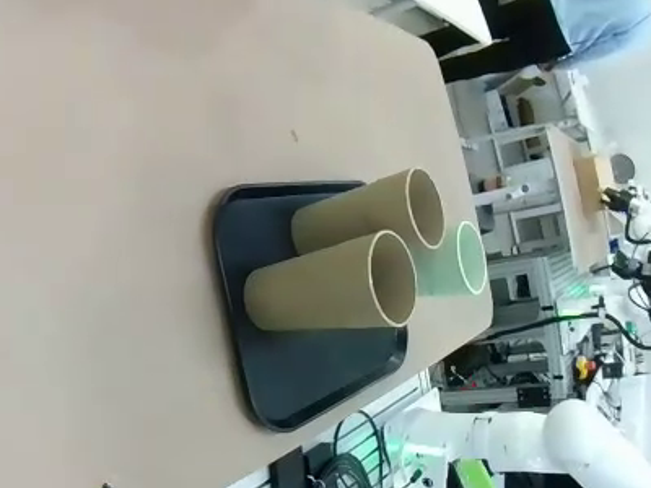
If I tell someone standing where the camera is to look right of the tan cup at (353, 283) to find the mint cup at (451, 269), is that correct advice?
Yes.
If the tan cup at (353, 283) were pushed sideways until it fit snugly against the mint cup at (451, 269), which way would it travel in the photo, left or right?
Right.
